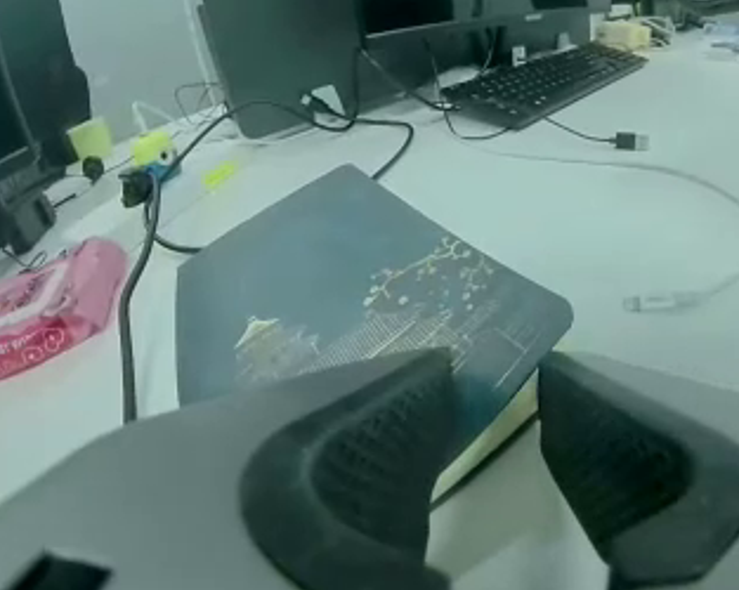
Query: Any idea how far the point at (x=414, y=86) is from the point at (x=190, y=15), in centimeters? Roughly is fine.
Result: Close to 268 cm.
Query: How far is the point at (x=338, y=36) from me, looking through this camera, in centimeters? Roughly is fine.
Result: It's about 43 cm away.
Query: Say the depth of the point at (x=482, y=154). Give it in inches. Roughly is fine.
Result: The point at (x=482, y=154) sits about 12 in away.
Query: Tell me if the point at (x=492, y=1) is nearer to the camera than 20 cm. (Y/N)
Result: N
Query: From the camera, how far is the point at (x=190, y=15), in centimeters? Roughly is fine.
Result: That's 213 cm.
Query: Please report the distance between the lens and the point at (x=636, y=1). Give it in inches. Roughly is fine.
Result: The point at (x=636, y=1) sits about 28 in away.
